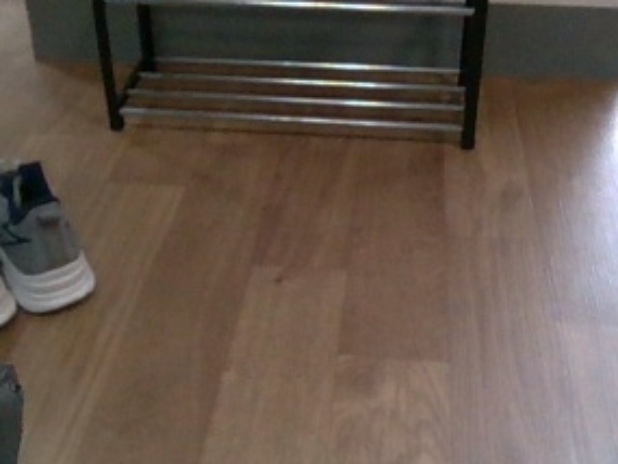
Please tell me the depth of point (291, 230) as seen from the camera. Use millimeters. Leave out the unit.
1046
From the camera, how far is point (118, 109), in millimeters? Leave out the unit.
1253
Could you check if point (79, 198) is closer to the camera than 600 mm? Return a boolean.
false
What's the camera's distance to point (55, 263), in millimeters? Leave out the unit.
900
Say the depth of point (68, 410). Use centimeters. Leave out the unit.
80
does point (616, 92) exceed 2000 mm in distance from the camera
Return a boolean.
false
